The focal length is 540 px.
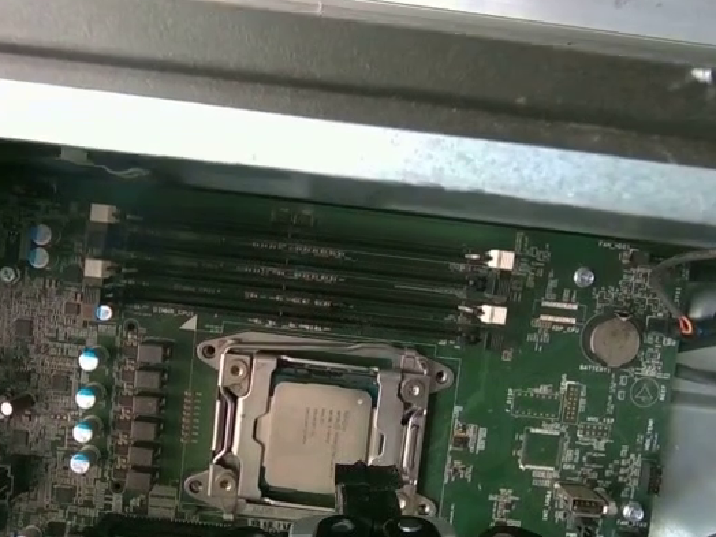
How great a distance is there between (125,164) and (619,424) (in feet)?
0.721

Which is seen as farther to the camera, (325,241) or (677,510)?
(677,510)

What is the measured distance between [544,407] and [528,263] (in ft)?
0.199

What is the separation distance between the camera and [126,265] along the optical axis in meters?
0.207

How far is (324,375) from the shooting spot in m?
0.215

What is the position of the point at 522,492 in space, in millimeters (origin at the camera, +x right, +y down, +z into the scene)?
(69, 94, 226)

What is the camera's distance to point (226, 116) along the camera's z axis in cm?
6.6

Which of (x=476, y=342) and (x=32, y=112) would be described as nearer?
(x=32, y=112)

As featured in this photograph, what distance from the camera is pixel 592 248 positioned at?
22.4cm

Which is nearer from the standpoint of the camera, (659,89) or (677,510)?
(659,89)

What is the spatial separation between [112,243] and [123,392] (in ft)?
0.202

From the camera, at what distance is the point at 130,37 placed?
6.4 centimetres

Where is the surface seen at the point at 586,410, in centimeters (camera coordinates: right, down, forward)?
(9.5, 5.9, 22.6)

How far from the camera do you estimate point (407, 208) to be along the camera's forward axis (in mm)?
212

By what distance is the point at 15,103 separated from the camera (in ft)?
0.210

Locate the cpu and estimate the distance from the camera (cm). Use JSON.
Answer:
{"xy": [323, 429], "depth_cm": 21.1}

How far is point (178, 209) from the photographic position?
213 millimetres

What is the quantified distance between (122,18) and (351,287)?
0.522ft
